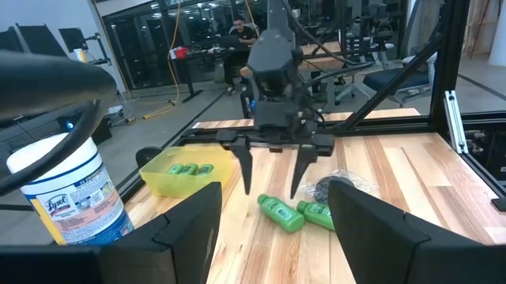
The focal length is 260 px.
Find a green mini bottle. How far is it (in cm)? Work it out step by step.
Position in the image: (280, 212)
Edges: (274, 220), (285, 204)
Span in the image = sqrt((285 - 274)^2 + (220 - 204)^2) = 19 px
True span ≈ 3.3 cm
Depth = focal length * true span / span in the image = 260 * 3.3 / 19 = 45.2 cm
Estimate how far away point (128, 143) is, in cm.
332.2
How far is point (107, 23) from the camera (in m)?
4.64
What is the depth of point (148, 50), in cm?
481.6
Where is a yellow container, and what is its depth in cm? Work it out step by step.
Position in the image: (175, 185)
Edges: (140, 171), (231, 171)
Span in the image = 231 - 140 = 91 px
True span ≈ 20.4 cm
Depth = focal length * true span / span in the image = 260 * 20.4 / 91 = 58.3 cm
